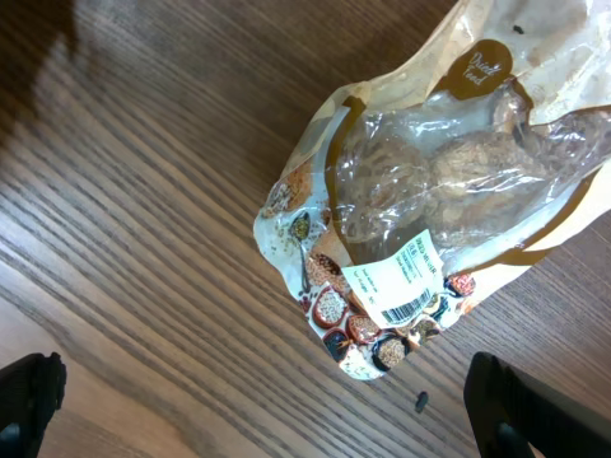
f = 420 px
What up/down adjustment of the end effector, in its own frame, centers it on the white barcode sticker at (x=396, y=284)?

Down by 23 millimetres.

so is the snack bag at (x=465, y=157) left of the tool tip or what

Nope.

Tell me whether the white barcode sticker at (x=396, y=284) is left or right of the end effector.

Right.

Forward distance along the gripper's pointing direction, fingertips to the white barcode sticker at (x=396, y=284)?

72 millimetres.

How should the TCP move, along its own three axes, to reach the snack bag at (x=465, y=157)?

Right by 76 millimetres, then up by 30 millimetres, then forward by 78 millimetres.

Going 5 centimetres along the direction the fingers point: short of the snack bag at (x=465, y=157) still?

Yep.

